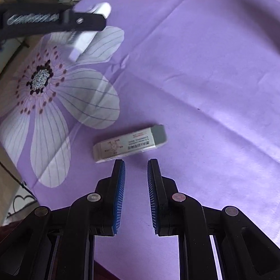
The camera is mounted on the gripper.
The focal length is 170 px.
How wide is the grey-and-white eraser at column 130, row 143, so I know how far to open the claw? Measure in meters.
Around 0.017 meters, I'd say.
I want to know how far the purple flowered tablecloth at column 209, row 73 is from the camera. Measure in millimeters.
Estimated at 148 millimeters.
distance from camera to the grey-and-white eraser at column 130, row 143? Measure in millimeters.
The camera is 135 millimeters from the grey-and-white eraser at column 130, row 143.
